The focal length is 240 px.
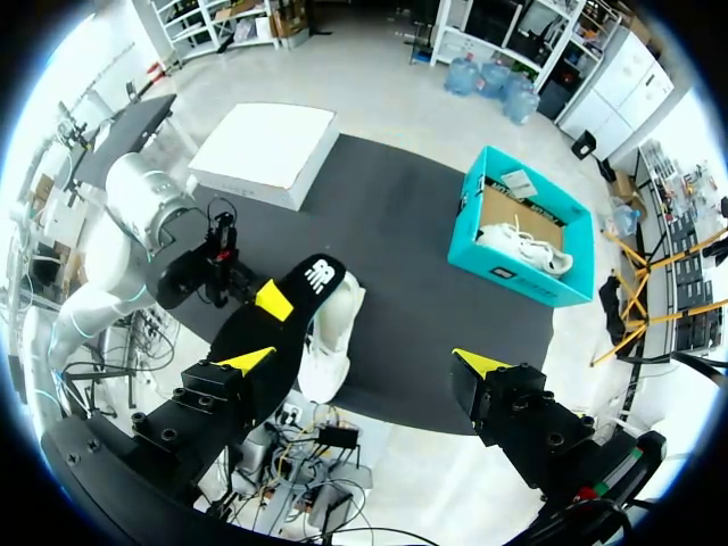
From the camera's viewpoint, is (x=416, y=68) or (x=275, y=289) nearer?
(x=275, y=289)

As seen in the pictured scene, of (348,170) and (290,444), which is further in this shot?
(290,444)

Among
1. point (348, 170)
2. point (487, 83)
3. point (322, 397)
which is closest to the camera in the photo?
point (322, 397)

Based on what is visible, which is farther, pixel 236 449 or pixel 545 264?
pixel 236 449

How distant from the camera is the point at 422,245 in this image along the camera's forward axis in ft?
1.92

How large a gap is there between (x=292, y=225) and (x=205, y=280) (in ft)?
1.23

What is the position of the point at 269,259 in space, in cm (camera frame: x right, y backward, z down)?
(-24.1, -56.6, -2.1)

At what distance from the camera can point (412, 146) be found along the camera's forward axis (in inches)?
62.73

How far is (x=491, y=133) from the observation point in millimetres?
1681

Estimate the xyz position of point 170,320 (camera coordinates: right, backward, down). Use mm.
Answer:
(-1344, -1220, 356)

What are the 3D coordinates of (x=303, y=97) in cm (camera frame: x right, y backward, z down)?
(-56.6, -171.9, -154.1)

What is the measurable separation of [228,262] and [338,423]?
1.13 metres

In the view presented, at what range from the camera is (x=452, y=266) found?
575 mm

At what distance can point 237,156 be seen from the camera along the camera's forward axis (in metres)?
0.53

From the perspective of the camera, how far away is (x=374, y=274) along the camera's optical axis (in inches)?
22.23

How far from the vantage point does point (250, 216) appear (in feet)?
1.95

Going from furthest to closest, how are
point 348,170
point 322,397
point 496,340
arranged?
point 348,170 → point 496,340 → point 322,397

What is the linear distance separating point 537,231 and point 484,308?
1.058 feet

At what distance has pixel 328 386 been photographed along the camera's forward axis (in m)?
0.45

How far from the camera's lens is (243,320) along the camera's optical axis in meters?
0.22

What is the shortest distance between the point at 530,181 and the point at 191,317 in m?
1.00

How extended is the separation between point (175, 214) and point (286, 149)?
0.39m

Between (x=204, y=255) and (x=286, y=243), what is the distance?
36.5 cm
